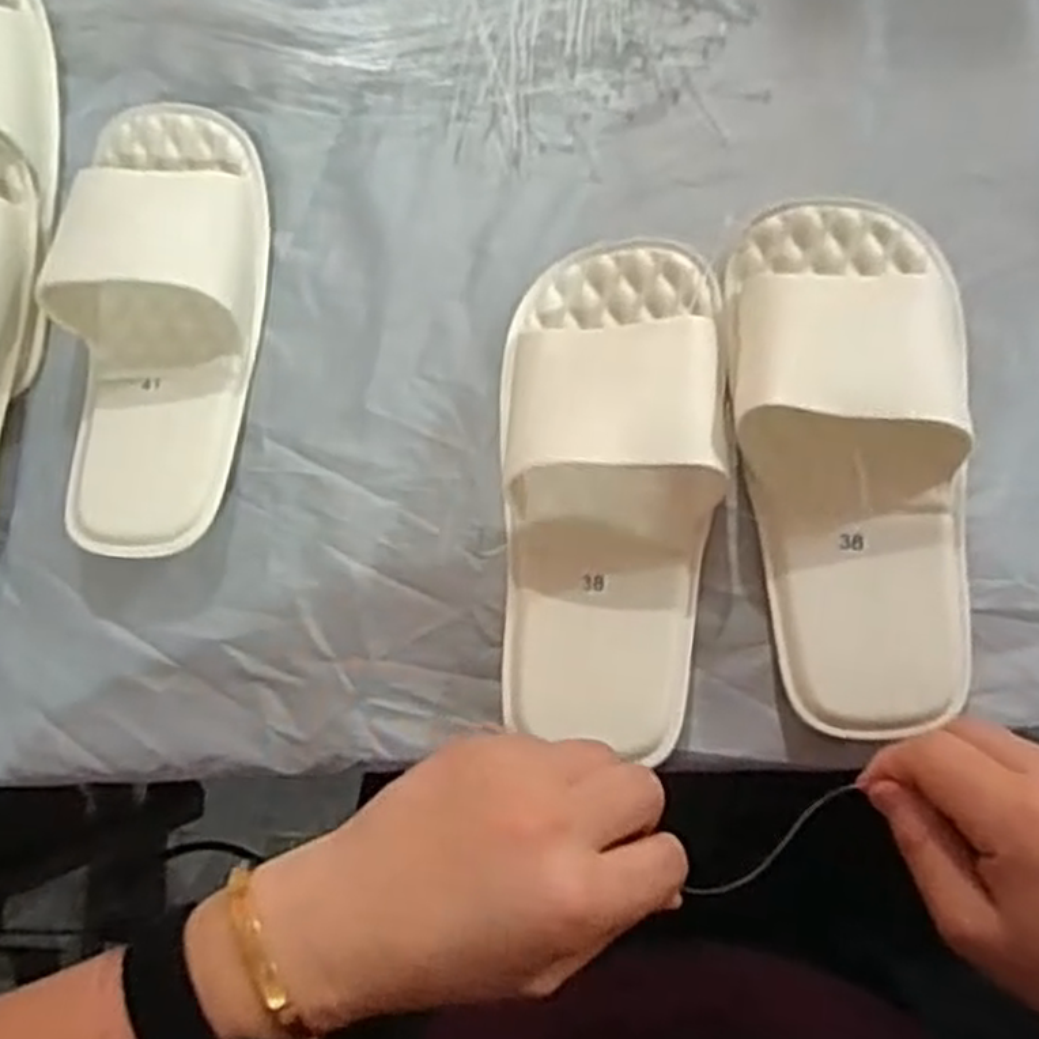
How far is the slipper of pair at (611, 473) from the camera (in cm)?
47.6
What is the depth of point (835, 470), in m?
0.434
